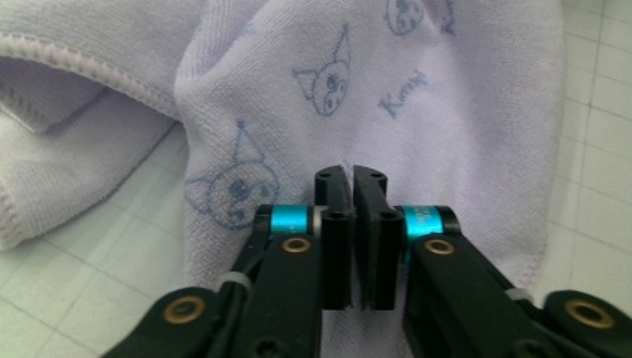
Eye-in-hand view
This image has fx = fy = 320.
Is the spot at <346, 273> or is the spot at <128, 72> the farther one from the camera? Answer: the spot at <128, 72>
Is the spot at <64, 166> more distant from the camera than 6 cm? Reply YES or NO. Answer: YES
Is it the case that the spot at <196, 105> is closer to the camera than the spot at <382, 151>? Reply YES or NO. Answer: YES
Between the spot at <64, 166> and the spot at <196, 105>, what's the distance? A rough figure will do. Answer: 7 cm
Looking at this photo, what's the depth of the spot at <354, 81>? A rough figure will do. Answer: 11 cm
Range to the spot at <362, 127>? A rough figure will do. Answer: 11 cm
